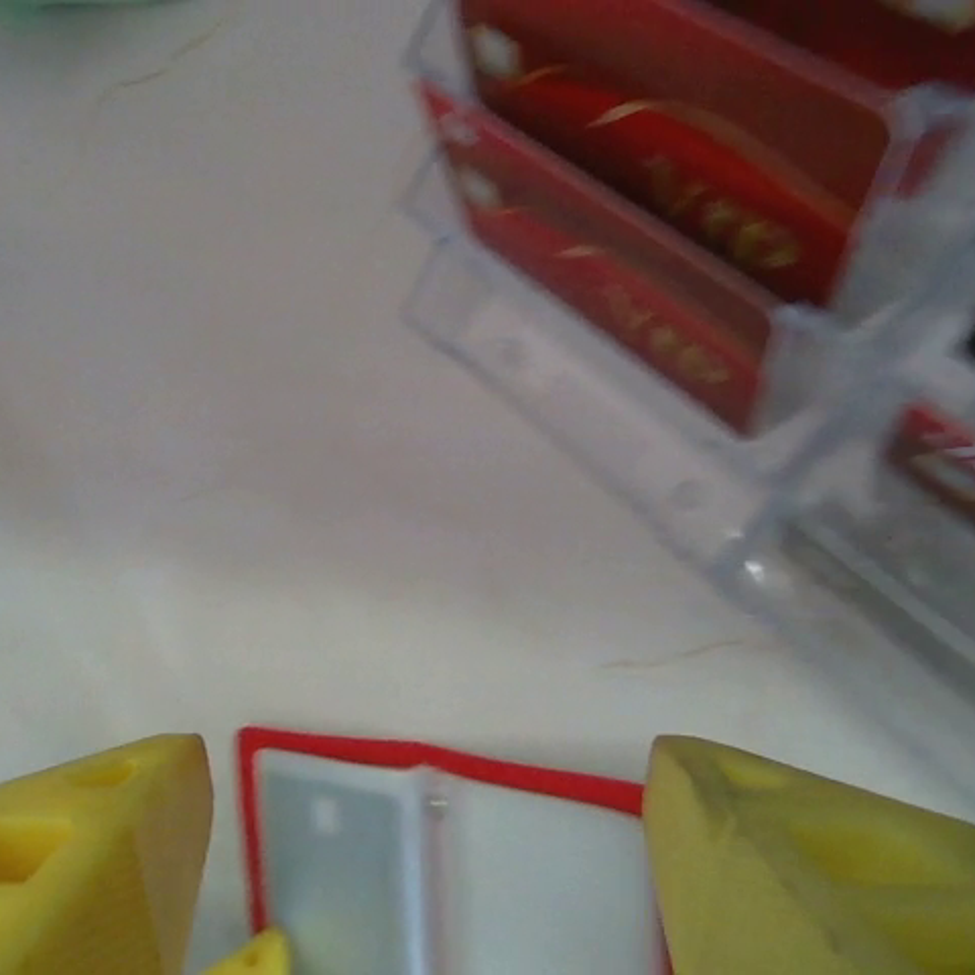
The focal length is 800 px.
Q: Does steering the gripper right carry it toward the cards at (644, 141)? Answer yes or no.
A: Yes.
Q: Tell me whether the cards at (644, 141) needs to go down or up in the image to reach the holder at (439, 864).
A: Down.
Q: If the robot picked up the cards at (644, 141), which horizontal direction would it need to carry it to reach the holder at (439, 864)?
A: Left.
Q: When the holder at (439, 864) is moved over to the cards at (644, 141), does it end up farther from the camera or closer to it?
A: Closer.
